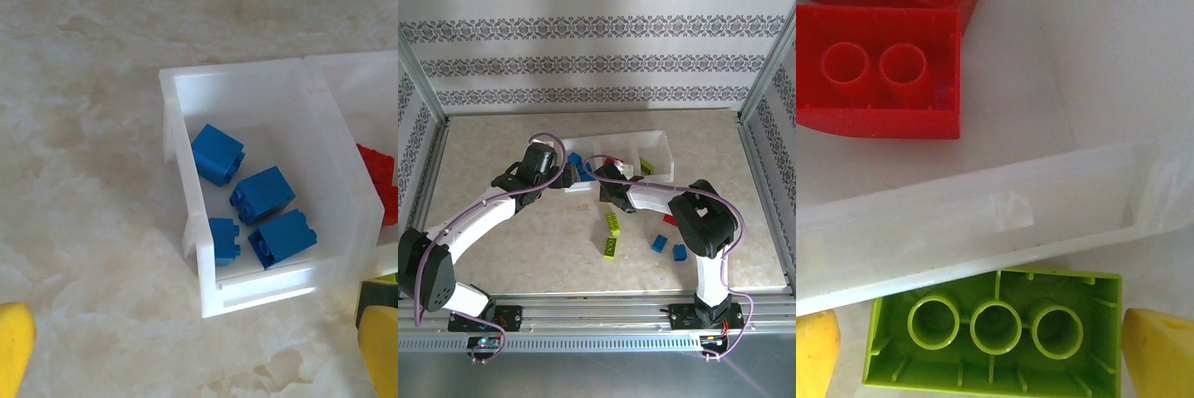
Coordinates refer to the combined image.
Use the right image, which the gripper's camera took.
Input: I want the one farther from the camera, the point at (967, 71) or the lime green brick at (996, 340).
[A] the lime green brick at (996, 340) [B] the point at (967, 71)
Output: B
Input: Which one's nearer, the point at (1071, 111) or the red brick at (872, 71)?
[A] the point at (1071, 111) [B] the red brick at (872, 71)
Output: B
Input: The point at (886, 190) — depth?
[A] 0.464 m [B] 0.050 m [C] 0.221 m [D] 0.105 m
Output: D
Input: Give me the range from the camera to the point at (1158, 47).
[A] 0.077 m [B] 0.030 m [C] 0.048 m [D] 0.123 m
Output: D
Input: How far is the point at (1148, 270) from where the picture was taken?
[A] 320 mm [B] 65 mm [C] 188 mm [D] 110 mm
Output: D
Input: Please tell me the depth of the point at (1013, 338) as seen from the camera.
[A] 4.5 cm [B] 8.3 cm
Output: B
